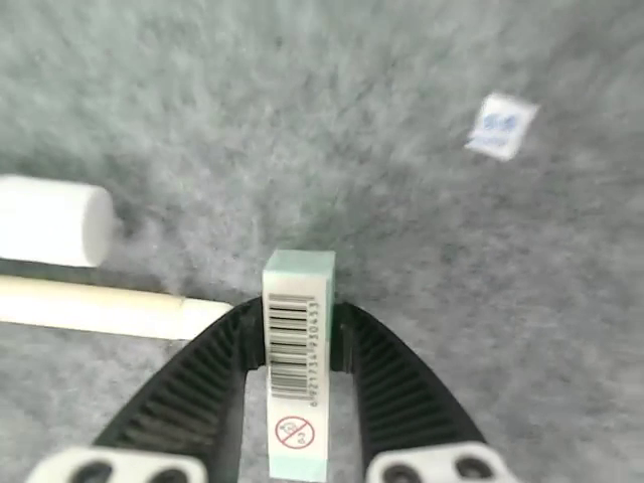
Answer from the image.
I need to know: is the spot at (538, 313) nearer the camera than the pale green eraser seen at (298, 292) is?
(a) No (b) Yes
a
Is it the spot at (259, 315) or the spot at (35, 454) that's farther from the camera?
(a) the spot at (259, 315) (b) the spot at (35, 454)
b
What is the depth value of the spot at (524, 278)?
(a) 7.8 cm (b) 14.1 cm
b
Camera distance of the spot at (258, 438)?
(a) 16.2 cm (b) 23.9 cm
a
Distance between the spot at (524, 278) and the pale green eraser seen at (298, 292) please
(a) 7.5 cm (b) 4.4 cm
a
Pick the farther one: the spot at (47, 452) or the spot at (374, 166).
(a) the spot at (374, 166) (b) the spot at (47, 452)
b
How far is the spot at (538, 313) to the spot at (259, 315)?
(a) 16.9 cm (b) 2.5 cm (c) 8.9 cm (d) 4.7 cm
c
